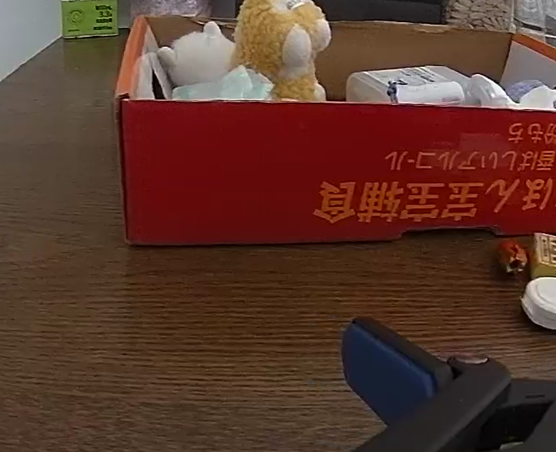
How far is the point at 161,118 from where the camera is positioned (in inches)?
9.46

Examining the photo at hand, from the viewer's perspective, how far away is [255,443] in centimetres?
18.1

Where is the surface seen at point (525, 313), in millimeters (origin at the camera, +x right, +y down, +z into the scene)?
(113, 40, 251)

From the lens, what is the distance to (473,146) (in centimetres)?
27.1

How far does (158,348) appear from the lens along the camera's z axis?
216mm

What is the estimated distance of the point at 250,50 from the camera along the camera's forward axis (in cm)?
36.1

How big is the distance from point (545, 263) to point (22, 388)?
0.232 meters

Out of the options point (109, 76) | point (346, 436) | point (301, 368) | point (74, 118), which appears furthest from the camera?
point (109, 76)

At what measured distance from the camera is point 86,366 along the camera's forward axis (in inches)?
7.99

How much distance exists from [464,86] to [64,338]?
321 millimetres

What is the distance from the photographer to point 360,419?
0.634 feet

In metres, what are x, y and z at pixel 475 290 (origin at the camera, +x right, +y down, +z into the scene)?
(0.092, 0.030, 0.264)

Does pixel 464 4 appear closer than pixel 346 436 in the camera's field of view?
No

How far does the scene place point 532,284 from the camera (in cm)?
24.6

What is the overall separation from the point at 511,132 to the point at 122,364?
0.204 metres

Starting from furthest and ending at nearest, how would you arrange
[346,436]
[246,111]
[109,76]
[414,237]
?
[109,76]
[414,237]
[246,111]
[346,436]

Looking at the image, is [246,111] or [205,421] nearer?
[205,421]

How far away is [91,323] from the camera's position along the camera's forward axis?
224 mm

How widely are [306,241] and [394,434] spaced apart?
0.208 m

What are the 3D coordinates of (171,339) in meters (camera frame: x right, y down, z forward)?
(-0.040, 0.043, 0.222)

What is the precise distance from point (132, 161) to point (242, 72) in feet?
0.362

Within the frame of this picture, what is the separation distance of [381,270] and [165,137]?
11.6cm

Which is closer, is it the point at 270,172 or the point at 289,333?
the point at 289,333
